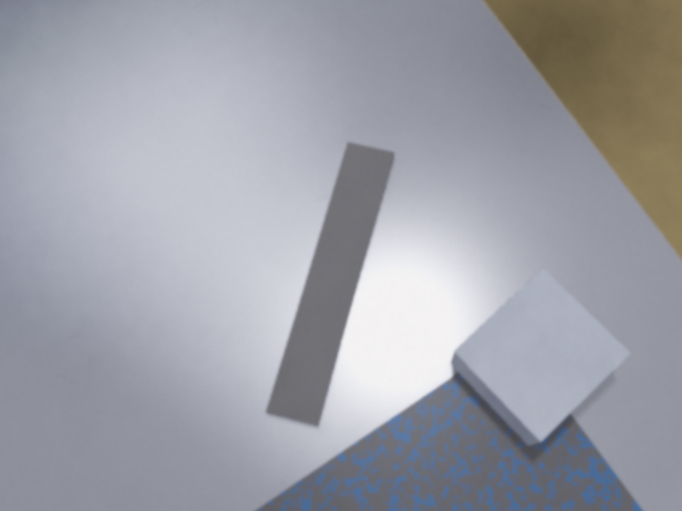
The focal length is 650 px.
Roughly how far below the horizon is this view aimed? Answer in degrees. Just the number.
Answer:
69
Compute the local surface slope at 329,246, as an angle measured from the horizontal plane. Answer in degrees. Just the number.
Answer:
0
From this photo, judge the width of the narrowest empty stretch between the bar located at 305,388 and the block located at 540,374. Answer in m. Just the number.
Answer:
0.063
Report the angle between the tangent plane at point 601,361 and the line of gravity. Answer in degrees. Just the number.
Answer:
90
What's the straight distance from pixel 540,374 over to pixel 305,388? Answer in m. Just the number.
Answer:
0.130
